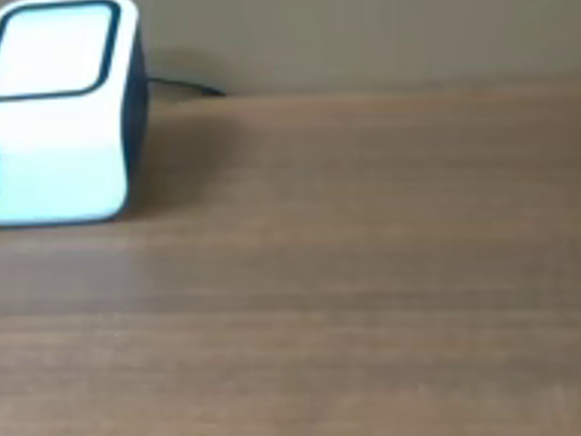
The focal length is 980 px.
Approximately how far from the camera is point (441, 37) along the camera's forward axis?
61.5 cm

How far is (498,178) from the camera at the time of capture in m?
0.52

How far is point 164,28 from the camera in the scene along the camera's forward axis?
629mm

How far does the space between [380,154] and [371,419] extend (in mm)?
214

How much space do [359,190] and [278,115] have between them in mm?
114

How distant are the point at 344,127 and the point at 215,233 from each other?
128 millimetres

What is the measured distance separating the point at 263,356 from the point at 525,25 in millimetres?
305

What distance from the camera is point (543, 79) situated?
622mm

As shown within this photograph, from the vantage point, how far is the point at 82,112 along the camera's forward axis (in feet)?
1.66

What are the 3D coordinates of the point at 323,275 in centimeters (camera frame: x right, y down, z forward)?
(1.6, 2.6, 46.2)

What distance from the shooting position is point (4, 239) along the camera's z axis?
1.708ft

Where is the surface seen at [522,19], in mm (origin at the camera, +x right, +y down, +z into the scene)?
(147, -126, 604)

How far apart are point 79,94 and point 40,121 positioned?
0.083ft

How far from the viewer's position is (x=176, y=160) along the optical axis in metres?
0.58

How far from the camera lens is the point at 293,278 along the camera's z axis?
462 mm

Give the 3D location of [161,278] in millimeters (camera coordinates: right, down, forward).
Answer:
(-61, 28, 474)

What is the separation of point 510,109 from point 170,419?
0.30 metres

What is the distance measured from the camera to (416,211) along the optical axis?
0.50 meters
